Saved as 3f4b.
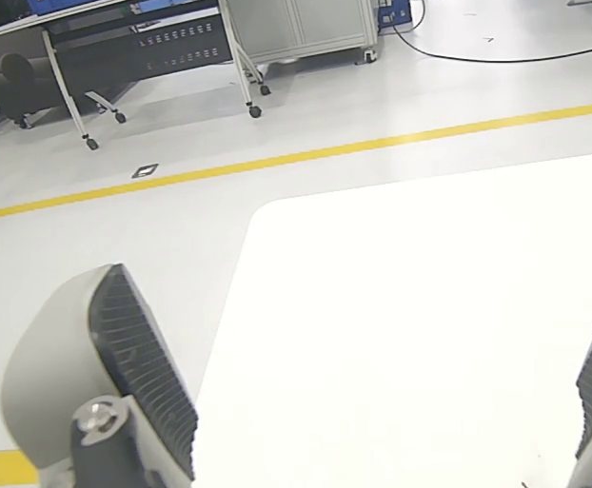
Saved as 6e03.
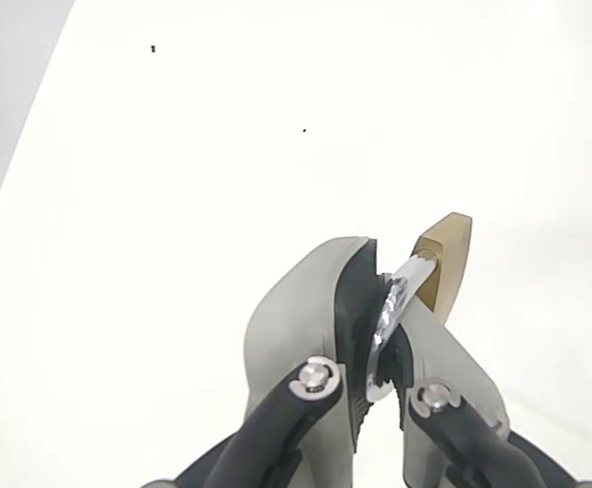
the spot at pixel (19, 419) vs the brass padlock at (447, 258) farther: spot at pixel (19, 419)
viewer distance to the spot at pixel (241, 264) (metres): 0.27
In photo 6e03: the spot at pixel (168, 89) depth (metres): 0.30
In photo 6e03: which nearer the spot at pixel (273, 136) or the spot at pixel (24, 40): spot at pixel (273, 136)
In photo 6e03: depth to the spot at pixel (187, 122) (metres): 0.29
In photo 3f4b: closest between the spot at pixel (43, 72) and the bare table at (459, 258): bare table at (459, 258)
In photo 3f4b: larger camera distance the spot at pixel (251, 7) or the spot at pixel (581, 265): spot at pixel (251, 7)
